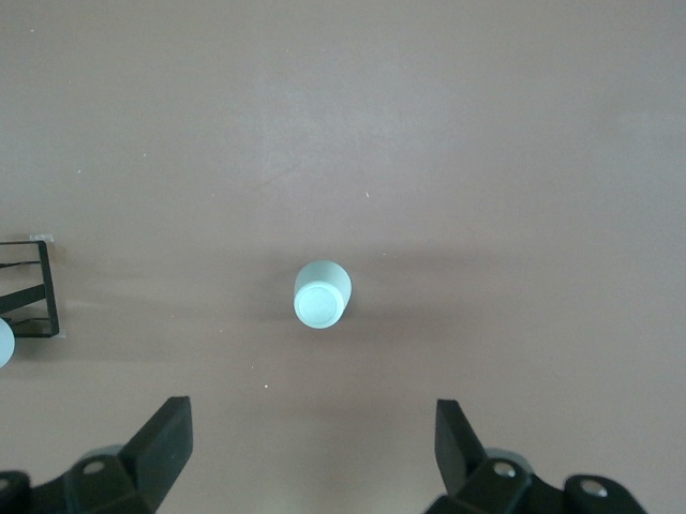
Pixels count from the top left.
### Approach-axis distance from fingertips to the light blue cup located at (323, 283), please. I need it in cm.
30.1 cm

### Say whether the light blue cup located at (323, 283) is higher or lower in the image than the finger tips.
higher

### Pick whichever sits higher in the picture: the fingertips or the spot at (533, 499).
the fingertips

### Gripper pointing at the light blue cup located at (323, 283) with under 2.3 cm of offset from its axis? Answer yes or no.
yes

